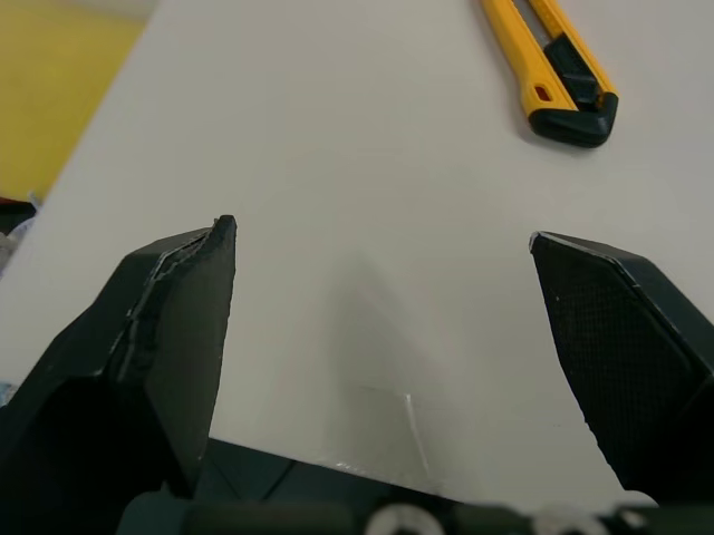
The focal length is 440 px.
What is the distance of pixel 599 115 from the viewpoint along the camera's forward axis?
0.175m

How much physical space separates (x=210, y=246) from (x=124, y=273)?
1.8cm

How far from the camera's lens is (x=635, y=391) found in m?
0.064

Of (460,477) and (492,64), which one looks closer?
(460,477)

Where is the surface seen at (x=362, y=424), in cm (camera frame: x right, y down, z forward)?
(0.2, 4.8, 13.4)

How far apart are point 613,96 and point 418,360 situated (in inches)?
5.46

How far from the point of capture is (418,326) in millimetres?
144

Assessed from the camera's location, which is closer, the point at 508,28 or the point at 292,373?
the point at 292,373

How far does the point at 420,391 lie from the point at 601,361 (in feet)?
0.231

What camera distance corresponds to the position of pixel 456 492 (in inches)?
4.72

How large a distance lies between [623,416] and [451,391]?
0.069m

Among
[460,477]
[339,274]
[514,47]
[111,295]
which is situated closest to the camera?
[111,295]

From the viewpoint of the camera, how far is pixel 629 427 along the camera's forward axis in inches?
2.57

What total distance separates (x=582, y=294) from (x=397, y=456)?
0.078 metres

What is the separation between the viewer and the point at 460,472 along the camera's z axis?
12.2 centimetres

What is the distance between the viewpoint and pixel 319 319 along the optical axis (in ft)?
0.492

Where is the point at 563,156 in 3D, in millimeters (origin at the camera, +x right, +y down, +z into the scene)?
(84, -45, 176)

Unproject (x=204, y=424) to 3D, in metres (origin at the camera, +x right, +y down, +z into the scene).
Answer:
(-0.026, 0.027, 0.074)

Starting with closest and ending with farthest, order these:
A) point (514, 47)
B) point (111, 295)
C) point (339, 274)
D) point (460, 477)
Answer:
1. point (111, 295)
2. point (460, 477)
3. point (339, 274)
4. point (514, 47)

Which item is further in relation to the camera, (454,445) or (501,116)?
(501,116)

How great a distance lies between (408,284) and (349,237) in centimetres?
2.9

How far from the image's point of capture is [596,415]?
74 millimetres

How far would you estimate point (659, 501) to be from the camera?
0.061 meters
